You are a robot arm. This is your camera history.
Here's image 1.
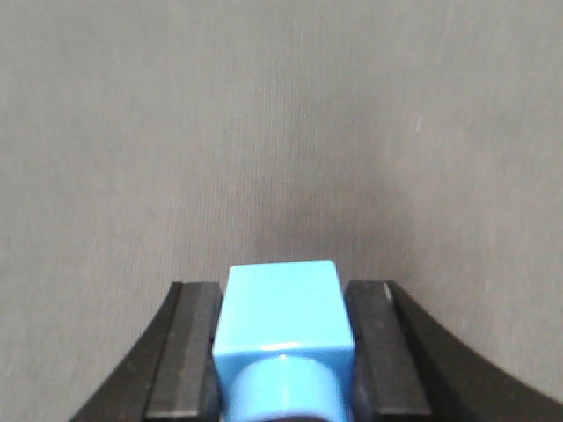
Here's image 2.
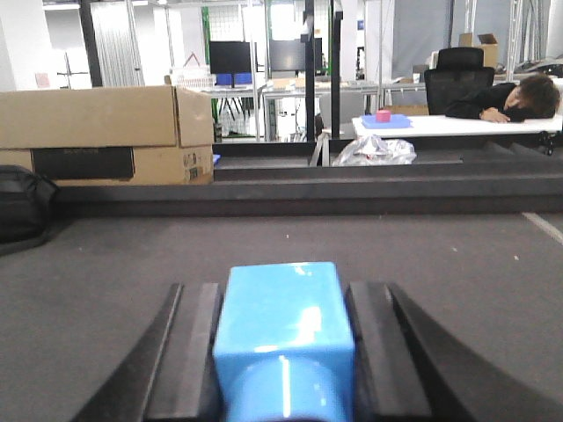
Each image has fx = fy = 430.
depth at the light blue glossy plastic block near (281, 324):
3.6 inches.
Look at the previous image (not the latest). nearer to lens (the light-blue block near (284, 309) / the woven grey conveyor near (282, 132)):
The light-blue block.
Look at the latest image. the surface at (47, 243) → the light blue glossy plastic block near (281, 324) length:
38.2 inches.
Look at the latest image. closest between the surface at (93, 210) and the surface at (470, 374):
The surface at (470, 374).
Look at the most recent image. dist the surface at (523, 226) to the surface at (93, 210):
38.4 inches.
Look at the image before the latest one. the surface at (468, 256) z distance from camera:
10.5 inches.
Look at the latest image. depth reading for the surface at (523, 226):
35.4 inches.
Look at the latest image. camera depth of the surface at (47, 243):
36.4 inches.
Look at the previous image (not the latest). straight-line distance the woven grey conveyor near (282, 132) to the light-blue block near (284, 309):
9.0 inches.
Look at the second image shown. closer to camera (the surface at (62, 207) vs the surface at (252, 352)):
The surface at (252, 352).
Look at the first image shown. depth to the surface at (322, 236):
10.9 inches.
